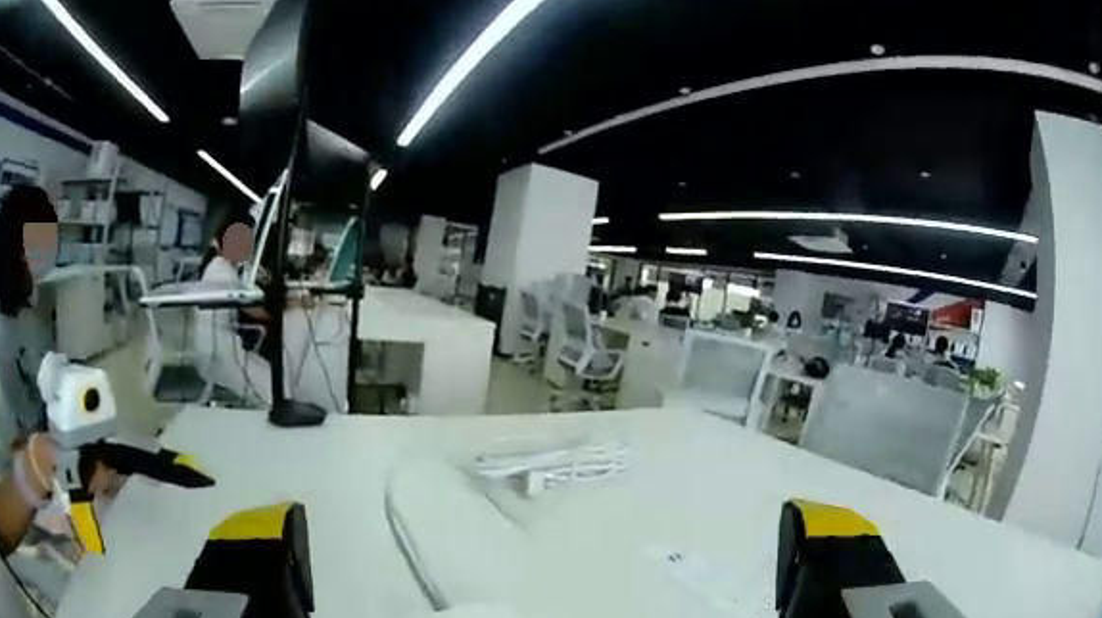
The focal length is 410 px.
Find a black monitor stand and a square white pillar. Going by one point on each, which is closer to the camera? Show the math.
Black monitor stand: at (296, 415), depth ≈ 52.6 cm
Square white pillar: at (532, 250), depth ≈ 437.7 cm
Comparison: 52.6 < 437.7
Answer: black monitor stand
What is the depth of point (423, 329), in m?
2.028
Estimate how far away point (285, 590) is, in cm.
6.3
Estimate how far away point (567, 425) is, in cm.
77.5
